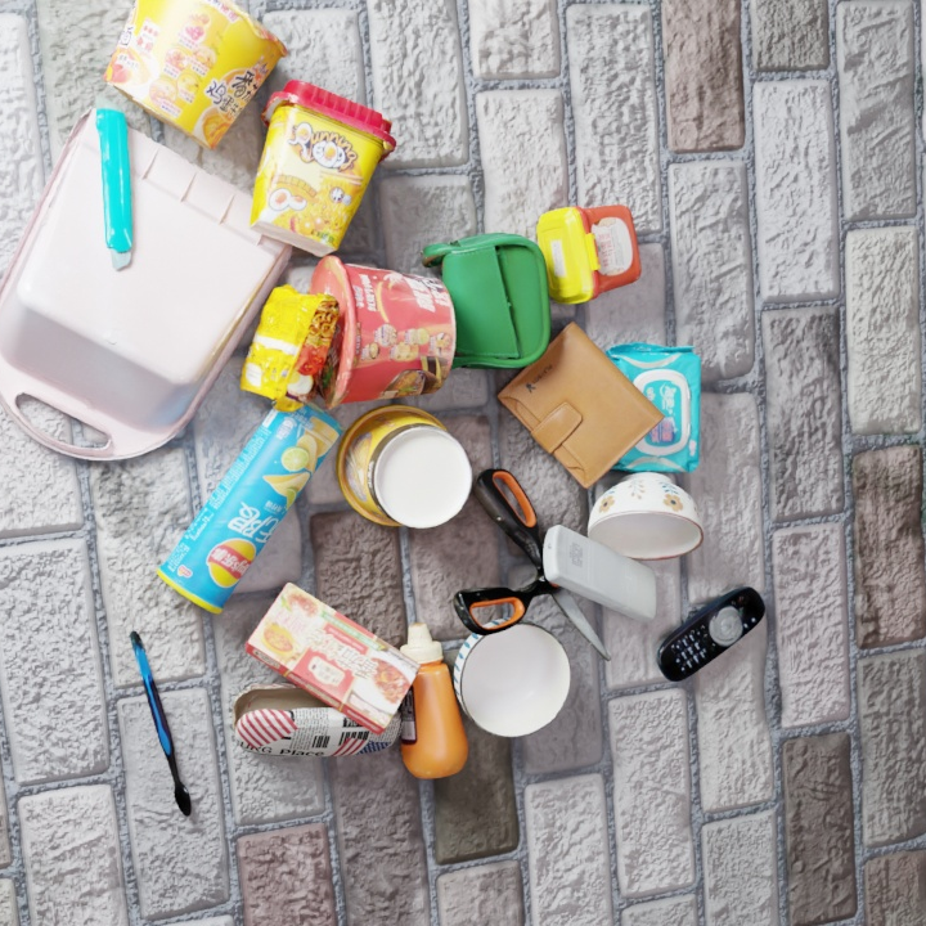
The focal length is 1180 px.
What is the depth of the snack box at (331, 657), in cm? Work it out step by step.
Edge pixels: (264, 615), (401, 702)
Actual span parallel to the image plane ≈ 15.4 cm
Span in pixels = sqrt((401 - 264)^2 + (702 - 615)^2) = 162 px
Depth = focal length * actual span / span in pixels = 1180 * 15.4 / 162 = 112.2 cm
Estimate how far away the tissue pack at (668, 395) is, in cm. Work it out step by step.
Edge pixels: (653, 344), (653, 471)
Actual span parallel to the image plane ≈ 12.9 cm
Span in pixels = 471 - 344 = 127 px
Depth = focal length * actual span / span in pixels = 1180 * 12.9 / 127 = 119.9 cm
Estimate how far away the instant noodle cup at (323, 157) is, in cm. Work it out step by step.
Edge pixels: (343, 97), (283, 242)
Actual span parallel to the image plane ≈ 14.0 cm
Span in pixels = sqrt((343 - 283)^2 + (242 - 97)^2) = 157 px
Depth = focal length * actual span / span in pixels = 1180 * 14.0 / 157 = 105.2 cm
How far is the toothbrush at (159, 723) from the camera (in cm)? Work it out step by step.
Edge pixels: (134, 631), (188, 816)
Actual span parallel to the image plane ≈ 18.5 cm
Span in pixels = sqrt((188 - 134)^2 + (816 - 631)^2) = 193 px
Depth = focal length * actual span / span in pixels = 1180 * 18.5 / 193 = 113.1 cm
